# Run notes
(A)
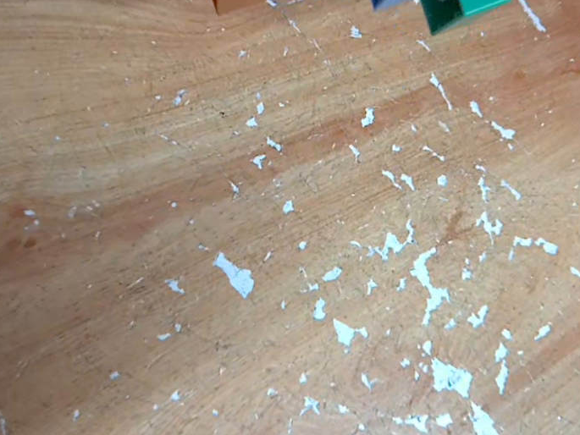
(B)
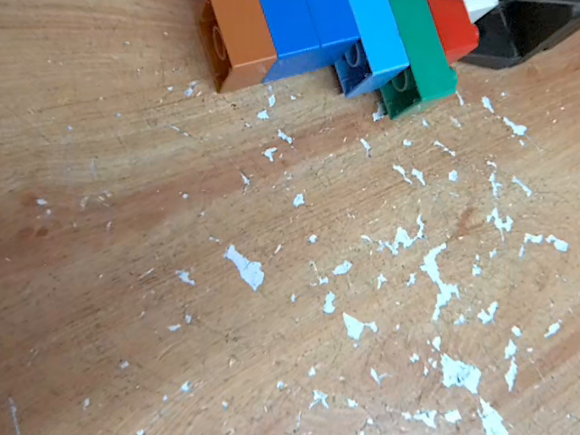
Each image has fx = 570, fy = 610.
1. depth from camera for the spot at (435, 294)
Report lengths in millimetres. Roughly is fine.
269
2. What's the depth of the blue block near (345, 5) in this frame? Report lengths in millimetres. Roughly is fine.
246
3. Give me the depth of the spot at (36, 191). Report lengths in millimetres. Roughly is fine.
213
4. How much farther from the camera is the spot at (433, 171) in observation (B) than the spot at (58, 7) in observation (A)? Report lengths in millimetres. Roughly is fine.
50
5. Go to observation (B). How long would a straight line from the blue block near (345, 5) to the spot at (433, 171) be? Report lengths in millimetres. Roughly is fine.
90
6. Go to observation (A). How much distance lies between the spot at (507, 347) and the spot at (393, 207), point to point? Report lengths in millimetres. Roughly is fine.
88
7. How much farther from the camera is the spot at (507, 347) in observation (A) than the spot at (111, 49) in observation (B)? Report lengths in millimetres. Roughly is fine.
47
